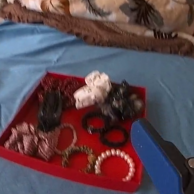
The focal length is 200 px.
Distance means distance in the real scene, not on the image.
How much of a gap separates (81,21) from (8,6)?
35.9 cm

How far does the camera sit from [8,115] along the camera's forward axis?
39.1cm

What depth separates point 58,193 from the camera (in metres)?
0.281

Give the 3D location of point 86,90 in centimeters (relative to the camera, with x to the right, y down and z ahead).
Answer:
(-2.1, -1.3, 39.5)

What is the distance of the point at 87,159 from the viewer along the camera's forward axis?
332 millimetres

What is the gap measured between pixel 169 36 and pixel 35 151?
536mm

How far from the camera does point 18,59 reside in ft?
1.801

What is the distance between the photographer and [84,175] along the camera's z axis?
11.19 inches

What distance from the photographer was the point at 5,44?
61.5 centimetres

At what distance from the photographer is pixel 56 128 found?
13.75 inches

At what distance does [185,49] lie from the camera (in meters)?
0.636

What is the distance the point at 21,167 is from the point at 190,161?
289 millimetres

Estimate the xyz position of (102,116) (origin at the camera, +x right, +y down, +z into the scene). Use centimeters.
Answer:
(1.2, 3.8, 39.8)

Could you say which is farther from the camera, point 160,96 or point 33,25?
point 33,25

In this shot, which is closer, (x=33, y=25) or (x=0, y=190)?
(x=0, y=190)

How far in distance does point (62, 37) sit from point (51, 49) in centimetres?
6.8

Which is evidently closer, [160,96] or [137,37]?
[160,96]
